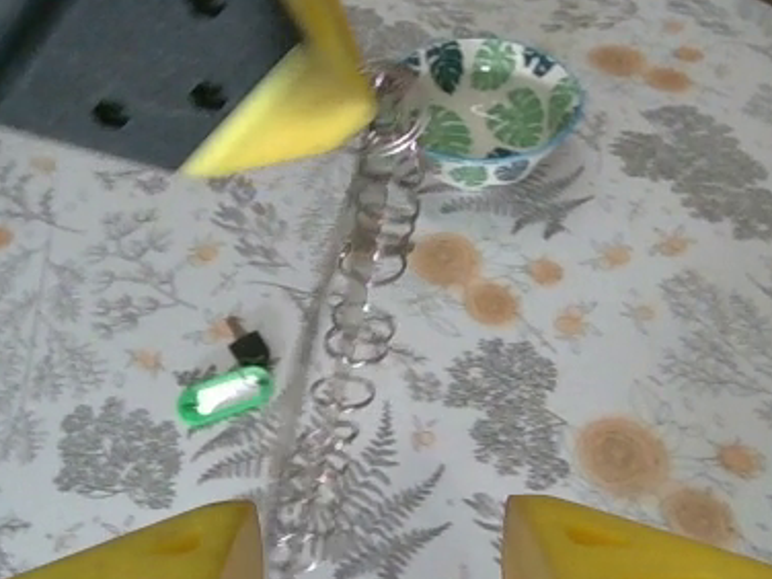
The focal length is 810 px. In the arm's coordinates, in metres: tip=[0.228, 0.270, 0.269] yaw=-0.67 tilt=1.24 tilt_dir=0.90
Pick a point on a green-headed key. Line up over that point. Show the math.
Green-headed key: pixel (222, 395)
Going straight down, the gripper lands: below the image
Error right in the image ~ -0.081 m
Error up in the image ~ 0.188 m
Image right, in the arm's axes = (cos(yaw), sin(yaw)) = (cos(-0.67), sin(-0.67)) = (0.784, -0.621)
Image up, in the arm's axes = (-sin(yaw), cos(yaw)) = (0.621, 0.784)
Move = error right * image right + error up * image up = -0.081 * (0.784, -0.621) + 0.188 * (0.621, 0.784) = (0.053, 0.198) m
Goal = tip + move = (0.228, 0.270) + (0.053, 0.198) = (0.281, 0.468) m
Distance to move = sqrt(0.053**2 + 0.198**2) = 0.205 m
Lined up already (within 0.02 m)? 0.205 >= 0.02, so no
